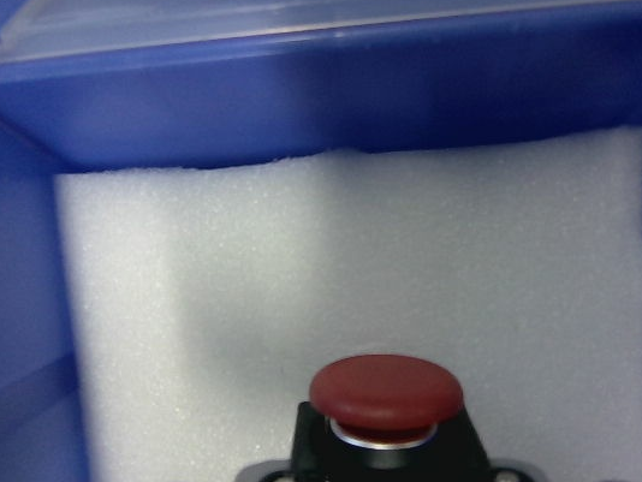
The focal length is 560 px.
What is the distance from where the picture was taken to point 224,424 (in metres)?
0.167

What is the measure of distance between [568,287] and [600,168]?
1.39 inches

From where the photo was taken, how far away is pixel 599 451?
160 millimetres

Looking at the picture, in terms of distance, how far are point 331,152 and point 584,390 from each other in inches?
3.97

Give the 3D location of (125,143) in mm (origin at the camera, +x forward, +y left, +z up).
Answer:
(156, 54, 27)

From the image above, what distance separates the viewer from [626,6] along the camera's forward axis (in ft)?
0.380

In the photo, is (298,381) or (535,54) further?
(298,381)

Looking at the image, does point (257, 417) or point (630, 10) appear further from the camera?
point (257, 417)

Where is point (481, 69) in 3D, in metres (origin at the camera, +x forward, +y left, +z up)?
(0.131, -0.038, 0.041)

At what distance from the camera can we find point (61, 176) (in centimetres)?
16.4

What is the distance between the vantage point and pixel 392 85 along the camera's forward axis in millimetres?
137

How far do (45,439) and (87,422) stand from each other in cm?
1.6

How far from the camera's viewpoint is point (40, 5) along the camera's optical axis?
0.135 metres

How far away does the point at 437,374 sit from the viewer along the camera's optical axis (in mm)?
140

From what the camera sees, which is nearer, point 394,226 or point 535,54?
point 535,54

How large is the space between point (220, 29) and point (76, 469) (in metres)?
0.130

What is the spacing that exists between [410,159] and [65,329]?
11.1cm

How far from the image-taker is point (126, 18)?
129 mm

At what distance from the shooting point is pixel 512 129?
156 mm

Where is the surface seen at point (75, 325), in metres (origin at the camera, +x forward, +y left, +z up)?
(0.167, 0.072, -0.025)

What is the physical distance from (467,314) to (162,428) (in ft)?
0.314
